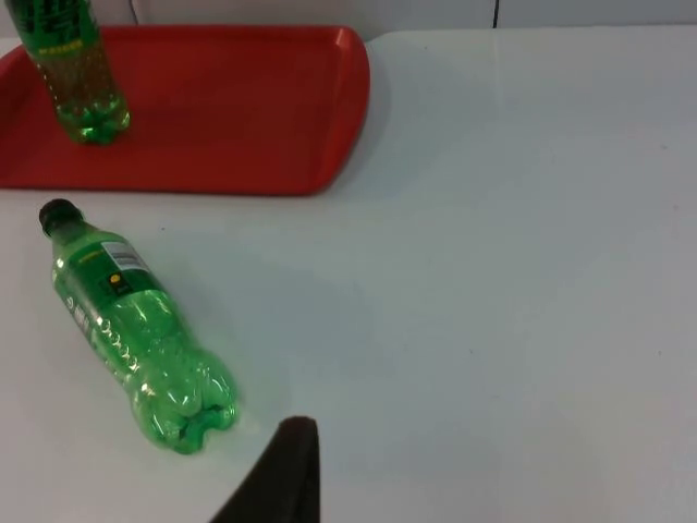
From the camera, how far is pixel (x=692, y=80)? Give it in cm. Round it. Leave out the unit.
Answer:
64
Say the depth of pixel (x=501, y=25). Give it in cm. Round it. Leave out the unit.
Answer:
72
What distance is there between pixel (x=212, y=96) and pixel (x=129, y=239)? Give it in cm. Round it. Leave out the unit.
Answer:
20
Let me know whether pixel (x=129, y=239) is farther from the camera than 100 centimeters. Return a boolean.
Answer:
False
